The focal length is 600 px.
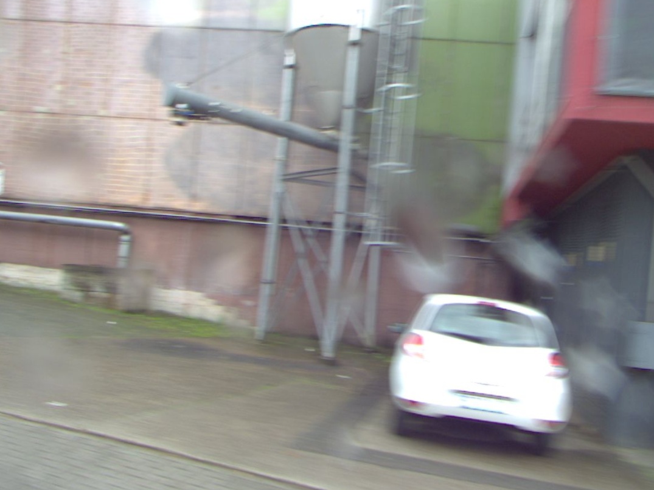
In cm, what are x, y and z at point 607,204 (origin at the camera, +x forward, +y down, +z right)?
(792, -53, 380)

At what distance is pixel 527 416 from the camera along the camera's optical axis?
5.42 m

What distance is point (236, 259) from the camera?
15.3 metres

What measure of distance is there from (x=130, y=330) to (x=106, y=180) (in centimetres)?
513

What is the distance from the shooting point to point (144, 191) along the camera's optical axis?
16214 mm

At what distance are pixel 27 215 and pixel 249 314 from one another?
6530 millimetres

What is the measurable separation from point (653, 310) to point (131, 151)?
534 inches

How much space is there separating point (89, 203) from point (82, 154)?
125 cm

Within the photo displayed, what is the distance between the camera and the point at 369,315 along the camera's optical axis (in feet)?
47.7

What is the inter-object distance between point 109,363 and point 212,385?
1825 millimetres

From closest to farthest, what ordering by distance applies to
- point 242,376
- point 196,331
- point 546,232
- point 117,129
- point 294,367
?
point 242,376
point 294,367
point 546,232
point 196,331
point 117,129

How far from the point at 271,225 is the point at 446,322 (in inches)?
311

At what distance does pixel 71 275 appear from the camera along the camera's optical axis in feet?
48.7

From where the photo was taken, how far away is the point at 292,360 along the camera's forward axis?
1204cm

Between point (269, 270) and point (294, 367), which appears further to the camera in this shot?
point (269, 270)

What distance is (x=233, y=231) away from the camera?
1542 centimetres

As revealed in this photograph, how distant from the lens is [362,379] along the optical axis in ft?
34.5

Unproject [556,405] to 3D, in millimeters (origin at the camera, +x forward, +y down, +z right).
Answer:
(5439, 1461, 2179)

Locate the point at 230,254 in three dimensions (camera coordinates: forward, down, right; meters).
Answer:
(15.39, 0.26, -2.41)

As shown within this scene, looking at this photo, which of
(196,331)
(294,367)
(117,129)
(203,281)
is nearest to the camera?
(294,367)

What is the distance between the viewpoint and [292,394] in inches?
325

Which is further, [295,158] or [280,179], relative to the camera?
[295,158]

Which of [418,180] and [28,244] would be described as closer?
[418,180]
